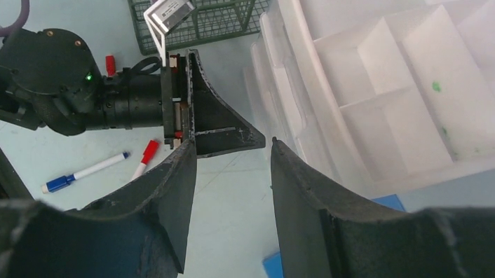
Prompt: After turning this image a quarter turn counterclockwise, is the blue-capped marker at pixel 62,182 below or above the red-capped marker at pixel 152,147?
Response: below

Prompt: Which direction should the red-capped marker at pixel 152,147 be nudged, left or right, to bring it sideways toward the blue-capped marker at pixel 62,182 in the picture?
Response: left

